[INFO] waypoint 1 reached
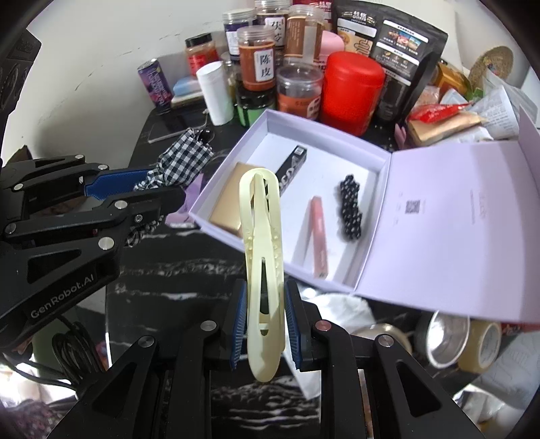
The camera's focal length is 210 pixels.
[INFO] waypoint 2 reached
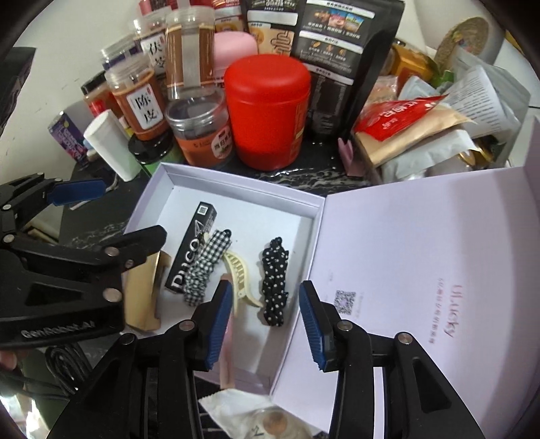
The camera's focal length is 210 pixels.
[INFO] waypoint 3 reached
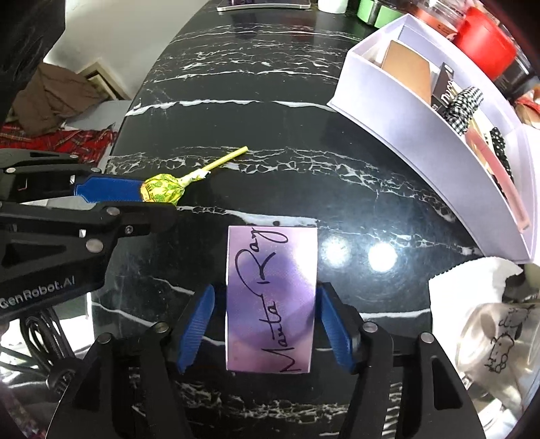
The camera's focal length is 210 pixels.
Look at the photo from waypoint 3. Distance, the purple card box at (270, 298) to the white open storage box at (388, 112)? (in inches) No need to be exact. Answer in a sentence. They're about 5 inches apart.
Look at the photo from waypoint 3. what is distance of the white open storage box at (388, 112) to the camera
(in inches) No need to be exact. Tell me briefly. Maybe 4 inches.
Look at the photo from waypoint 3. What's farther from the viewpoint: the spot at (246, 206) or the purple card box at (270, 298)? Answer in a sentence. It's the spot at (246, 206).
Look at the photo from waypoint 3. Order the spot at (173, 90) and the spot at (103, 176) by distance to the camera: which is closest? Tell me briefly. Going with the spot at (103, 176).
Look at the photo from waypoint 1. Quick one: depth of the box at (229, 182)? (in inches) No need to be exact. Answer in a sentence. The box at (229, 182) sits about 11 inches away.
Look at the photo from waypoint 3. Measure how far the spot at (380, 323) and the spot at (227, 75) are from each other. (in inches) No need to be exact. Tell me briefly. Around 9 inches, point to point.
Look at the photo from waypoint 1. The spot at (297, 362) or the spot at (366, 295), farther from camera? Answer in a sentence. The spot at (366, 295) is more distant.
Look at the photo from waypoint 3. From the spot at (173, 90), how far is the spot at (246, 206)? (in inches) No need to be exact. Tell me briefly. Just about 6 inches.
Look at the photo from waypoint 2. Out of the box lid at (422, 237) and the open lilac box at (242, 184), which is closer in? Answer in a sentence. It's the box lid.
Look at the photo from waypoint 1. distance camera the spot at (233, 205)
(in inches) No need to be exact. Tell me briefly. 10 inches.
